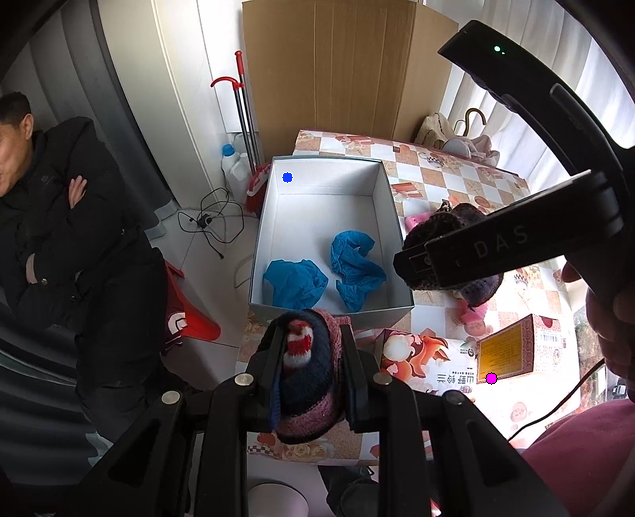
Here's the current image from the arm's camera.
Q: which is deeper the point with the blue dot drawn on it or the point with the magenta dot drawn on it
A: The point with the blue dot drawn on it
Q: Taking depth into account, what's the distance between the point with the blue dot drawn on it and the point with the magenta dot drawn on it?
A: 0.494 meters
